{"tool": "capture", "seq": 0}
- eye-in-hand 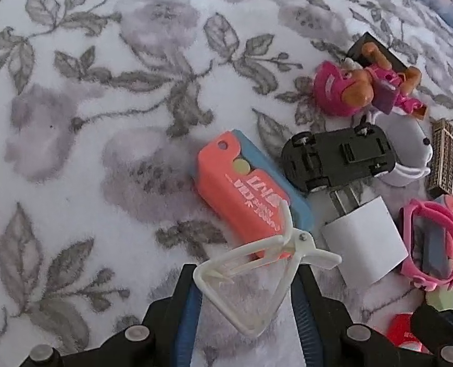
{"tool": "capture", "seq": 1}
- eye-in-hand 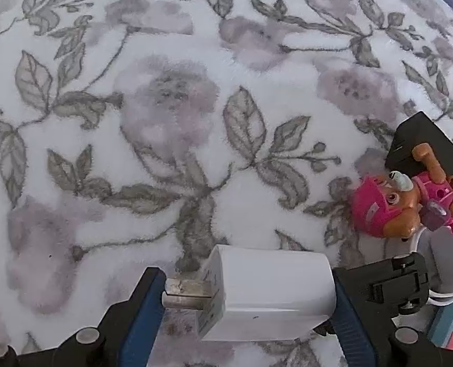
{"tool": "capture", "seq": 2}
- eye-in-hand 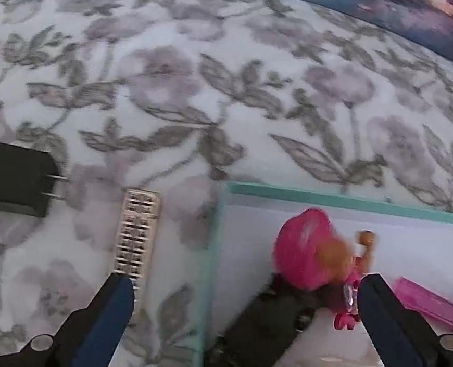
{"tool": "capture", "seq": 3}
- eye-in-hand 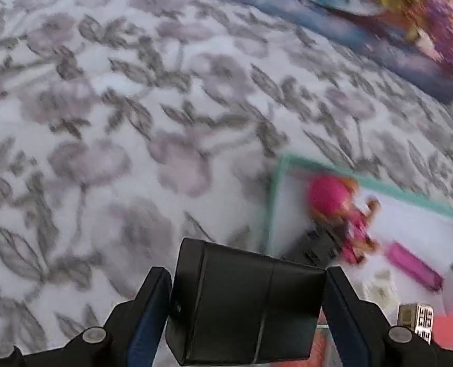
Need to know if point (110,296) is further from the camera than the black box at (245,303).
Yep.

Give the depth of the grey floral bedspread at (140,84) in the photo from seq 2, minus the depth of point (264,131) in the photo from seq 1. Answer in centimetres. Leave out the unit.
5

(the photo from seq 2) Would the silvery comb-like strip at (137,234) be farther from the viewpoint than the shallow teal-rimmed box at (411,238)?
Nope.

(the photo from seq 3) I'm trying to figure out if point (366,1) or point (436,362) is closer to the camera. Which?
point (436,362)

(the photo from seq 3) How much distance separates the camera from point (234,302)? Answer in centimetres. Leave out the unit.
10

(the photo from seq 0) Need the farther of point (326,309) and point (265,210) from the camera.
point (265,210)

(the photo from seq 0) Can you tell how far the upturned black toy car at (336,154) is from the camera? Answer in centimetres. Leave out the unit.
18

